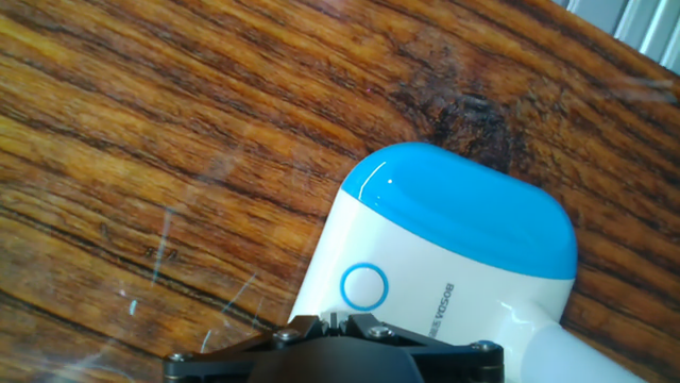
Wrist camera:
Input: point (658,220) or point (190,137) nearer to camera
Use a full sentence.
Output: Out of point (658,220) and point (190,137), closest to the camera is point (190,137).
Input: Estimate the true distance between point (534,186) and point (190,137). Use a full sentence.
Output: Taking depth into account, point (534,186) and point (190,137) are 8.0 inches apart.
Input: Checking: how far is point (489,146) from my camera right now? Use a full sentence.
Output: The distance between the lens and point (489,146) is 11.8 inches.
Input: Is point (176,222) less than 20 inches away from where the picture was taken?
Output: yes
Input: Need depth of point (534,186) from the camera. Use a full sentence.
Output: Point (534,186) sits 11.5 inches from the camera.
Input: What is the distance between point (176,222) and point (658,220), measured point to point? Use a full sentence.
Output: In the real scene, point (176,222) and point (658,220) are separated by 12.4 inches, point to point.
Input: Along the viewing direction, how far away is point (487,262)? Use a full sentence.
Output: The camera is separated from point (487,262) by 10.6 inches.
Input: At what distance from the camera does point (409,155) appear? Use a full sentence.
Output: Relative to the camera, point (409,155) sits at a depth of 10.6 inches.
